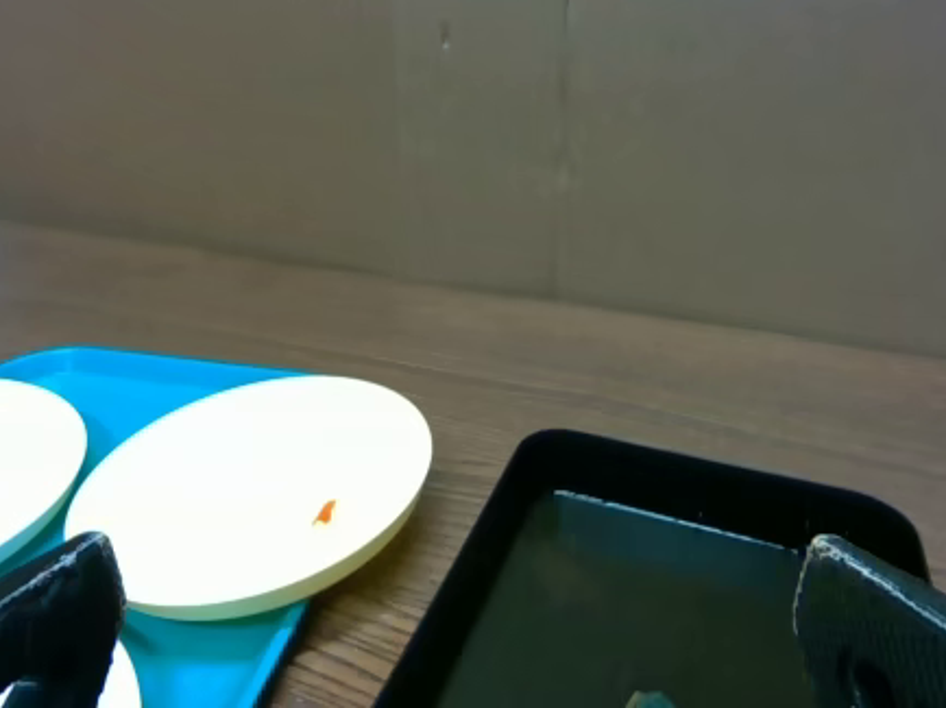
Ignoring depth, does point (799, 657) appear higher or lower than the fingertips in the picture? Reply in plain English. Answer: In the picture, point (799, 657) appears lower than the fingertips.
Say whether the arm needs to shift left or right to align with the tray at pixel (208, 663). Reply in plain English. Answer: Aligning the TCP with the tray at pixel (208, 663) requires a shift to the left.
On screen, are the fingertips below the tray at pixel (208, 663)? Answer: No.
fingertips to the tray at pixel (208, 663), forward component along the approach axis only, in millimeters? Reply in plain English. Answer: The gripper's remaining advance to be level with the tray at pixel (208, 663) is 133 millimeters.
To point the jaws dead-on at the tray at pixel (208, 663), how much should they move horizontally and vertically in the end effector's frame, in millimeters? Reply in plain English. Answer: The alignment correction needed for the tray at pixel (208, 663) in the gripper's own frame is 104 millimeters left and 182 millimeters down.
